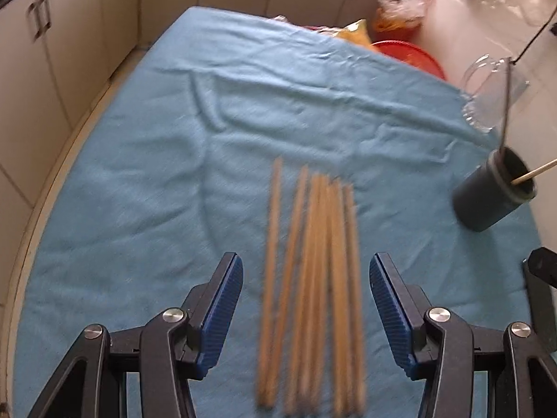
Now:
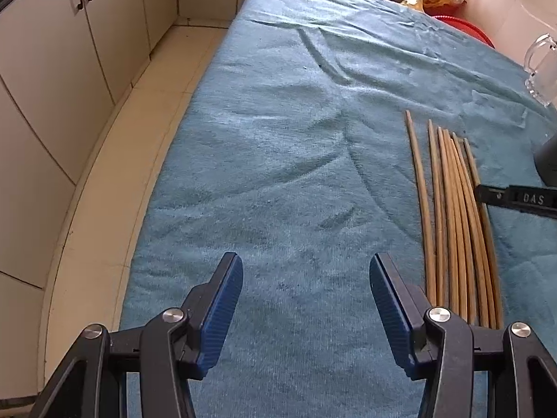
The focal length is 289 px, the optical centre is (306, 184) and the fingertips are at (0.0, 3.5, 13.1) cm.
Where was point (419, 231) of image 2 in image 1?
[261, 287]
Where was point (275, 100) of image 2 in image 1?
[143, 154]
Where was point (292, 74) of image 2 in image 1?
[167, 125]
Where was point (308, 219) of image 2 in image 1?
[148, 269]
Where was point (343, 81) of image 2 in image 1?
[216, 129]
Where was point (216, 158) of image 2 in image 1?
[83, 211]
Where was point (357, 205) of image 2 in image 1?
[196, 259]
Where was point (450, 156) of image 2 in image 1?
[320, 205]
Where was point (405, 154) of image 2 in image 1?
[263, 205]
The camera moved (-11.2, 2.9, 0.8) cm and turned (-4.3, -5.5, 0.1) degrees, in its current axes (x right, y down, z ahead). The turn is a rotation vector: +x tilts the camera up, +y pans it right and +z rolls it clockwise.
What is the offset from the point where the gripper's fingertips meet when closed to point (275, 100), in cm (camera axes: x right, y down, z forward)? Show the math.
Match in image 1: (143, 154)
Lens distortion: too large to triangulate
Estimated depth: about 26.5 cm
Right of the camera: about -3.0 cm
Down from the camera: about -7.9 cm
Offset = (right, down, depth) - fingertips = (-3.0, -7.9, 26.5) - (0.0, 3.5, 13.1) = (-3.0, -11.4, 13.4) cm
Between the fingers? no
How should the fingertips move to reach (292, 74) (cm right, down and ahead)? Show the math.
Match in image 1: (167, 125)
Lens distortion: too large to triangulate
Estimated depth: about 29.0 cm
Right of the camera: about -1.5 cm
Down from the camera: about -11.7 cm
Offset = (right, down, depth) - fingertips = (-1.5, -11.7, 29.0) - (0.0, 3.5, 13.1) = (-1.5, -15.2, 15.9) cm
Between the fingers? no
